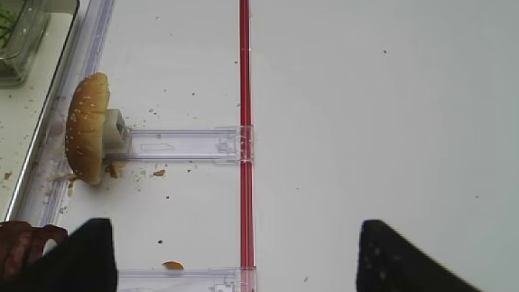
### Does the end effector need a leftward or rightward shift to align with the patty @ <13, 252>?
That's left.

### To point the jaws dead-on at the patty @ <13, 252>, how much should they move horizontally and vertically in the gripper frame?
Go 14.3 centimetres left and 10.4 centimetres down.

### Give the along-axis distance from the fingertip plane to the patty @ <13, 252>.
14.0 centimetres more.

